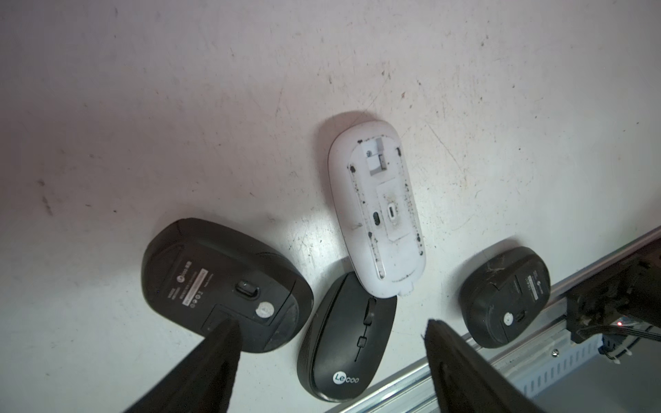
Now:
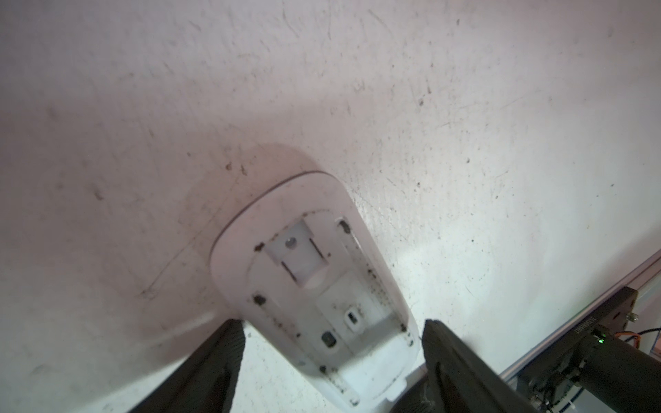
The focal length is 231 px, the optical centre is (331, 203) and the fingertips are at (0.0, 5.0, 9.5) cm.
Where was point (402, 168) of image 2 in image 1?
[471, 85]
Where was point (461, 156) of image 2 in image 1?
[508, 82]
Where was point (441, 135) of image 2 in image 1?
[495, 66]
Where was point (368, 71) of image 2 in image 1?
[452, 24]
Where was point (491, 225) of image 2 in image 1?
[532, 139]
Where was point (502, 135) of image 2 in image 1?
[537, 70]
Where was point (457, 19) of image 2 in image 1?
out of view
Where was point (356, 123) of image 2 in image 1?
[446, 53]
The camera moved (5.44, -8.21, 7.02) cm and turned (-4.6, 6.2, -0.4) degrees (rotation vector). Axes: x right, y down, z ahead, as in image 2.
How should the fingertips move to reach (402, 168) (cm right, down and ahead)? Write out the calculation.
Same point in image 1: (471, 85)
Lens distortion: small, but non-square pixels can throw off triangulation
Depth ≈ 10.9 cm
Right of the camera = (x - centre x) * depth / focal length = (402 - 331) * 10.9 / 231 = 3.4 cm
Down from the camera = (y - centre y) * depth / focal length = (168 - 203) * 10.9 / 231 = -1.7 cm
From the fingertips = (right, down, depth) - fingertips = (3.4, -1.7, 10.9) - (0.0, 5.0, 9.5) = (3.4, -6.7, 1.4) cm
Is that point where the fingertips would close? no
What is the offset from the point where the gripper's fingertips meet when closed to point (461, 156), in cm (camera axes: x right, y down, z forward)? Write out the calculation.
Same point in image 1: (508, 82)
Lens distortion: small, but non-square pixels can throw off triangulation
Depth ≈ 12.1 cm
Right of the camera ≈ 6.8 cm
Down from the camera ≈ -2.3 cm
From the fingertips = (right, down, depth) - fingertips = (6.8, -2.3, 12.1) - (0.0, 5.0, 9.5) = (6.8, -7.3, 2.6) cm
Is that point where the fingertips would close? no
